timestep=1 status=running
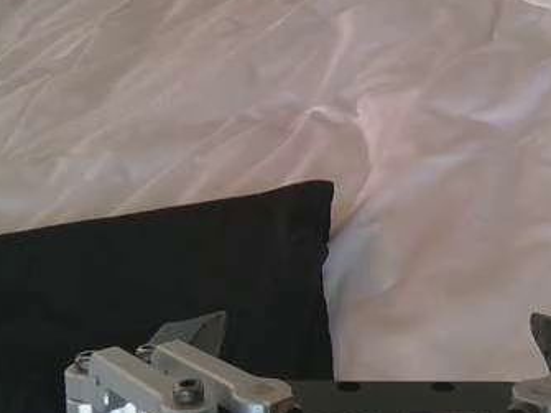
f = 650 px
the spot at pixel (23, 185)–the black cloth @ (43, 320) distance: 21.5 cm.
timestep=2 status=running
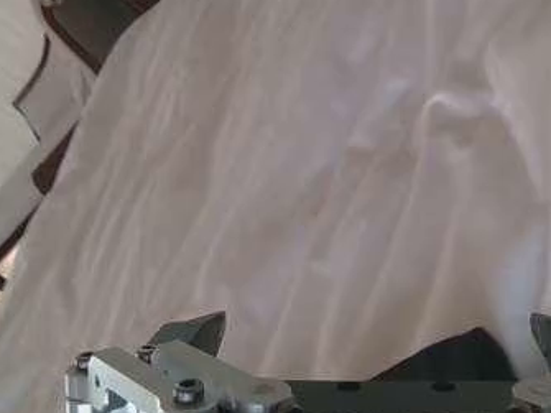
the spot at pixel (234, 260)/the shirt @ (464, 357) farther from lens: The spot at pixel (234, 260).
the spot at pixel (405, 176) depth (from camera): 40.2 cm.
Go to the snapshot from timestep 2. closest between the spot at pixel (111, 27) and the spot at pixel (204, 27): The spot at pixel (204, 27).
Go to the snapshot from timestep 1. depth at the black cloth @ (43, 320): 43.5 cm.
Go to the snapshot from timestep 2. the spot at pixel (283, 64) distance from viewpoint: 62.5 cm.
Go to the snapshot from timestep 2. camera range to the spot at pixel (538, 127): 31.3 cm.
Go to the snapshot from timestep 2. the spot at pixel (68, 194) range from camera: 110.3 cm.
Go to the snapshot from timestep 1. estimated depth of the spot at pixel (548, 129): 47.9 cm.
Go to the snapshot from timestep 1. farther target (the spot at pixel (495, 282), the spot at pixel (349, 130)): The spot at pixel (349, 130).
